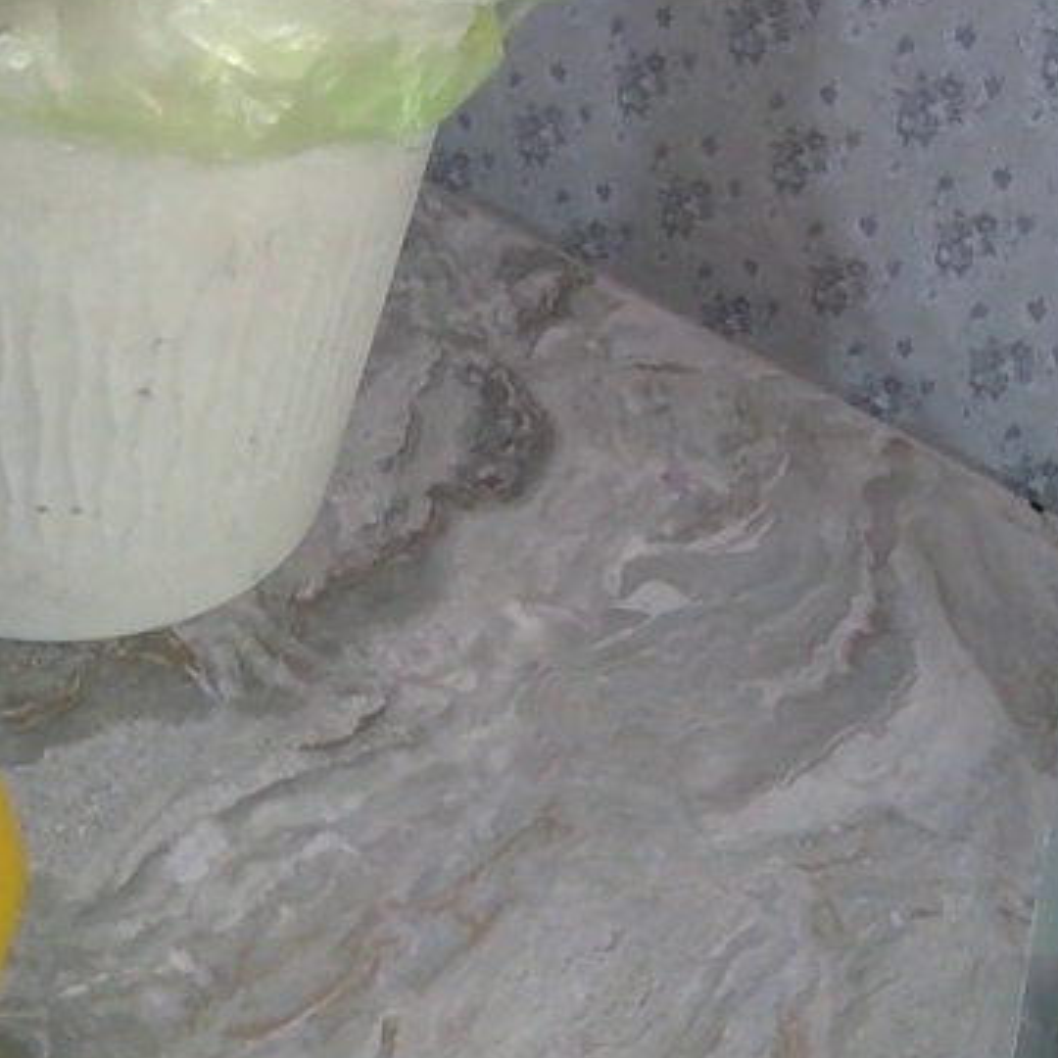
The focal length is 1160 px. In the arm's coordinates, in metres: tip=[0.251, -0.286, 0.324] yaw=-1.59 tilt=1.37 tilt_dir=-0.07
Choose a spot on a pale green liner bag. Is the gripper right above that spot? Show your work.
Pale green liner bag: at (210, 22)
Going straight down, the gripper lands: below the picture
Gap right in the picture: about -0.085 m
Gap up in the picture: about 0.216 m
Picture right, in the arm's axes = (cos(yaw), sin(yaw)) = (cos(-1.59), sin(-1.59)) = (-0.019, -1.000)
Picture up, in the arm's axes = (-sin(yaw), cos(yaw)) = (1.000, -0.019)
Move = gap right * picture right + gap up * picture up = -0.085 * (-0.019, -1.000) + 0.216 * (1.000, -0.019) = (0.218, 0.081) m
New position = tip + move = (0.251, -0.286) + (0.218, 0.081) = (0.469, -0.205) m
Length of the move = sqrt(0.218^2 + 0.081^2) = 0.233 m
Lined up (within 0.02 m)? 0.233 >= 0.02, so no
